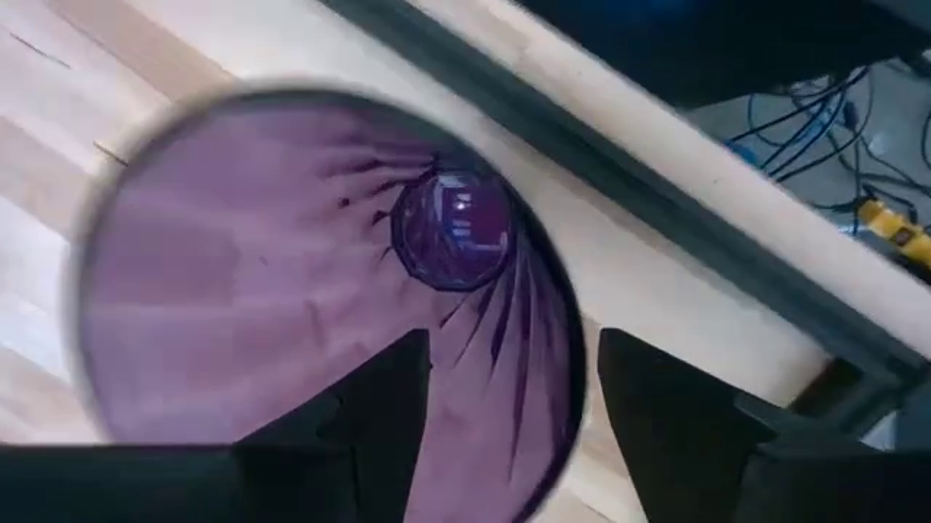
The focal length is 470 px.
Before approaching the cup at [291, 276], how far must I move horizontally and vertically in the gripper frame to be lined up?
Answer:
10.3 centimetres left and 3.7 centimetres down
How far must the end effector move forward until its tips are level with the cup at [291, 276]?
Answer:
~13.1 centimetres
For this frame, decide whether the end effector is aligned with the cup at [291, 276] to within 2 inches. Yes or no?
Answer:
no
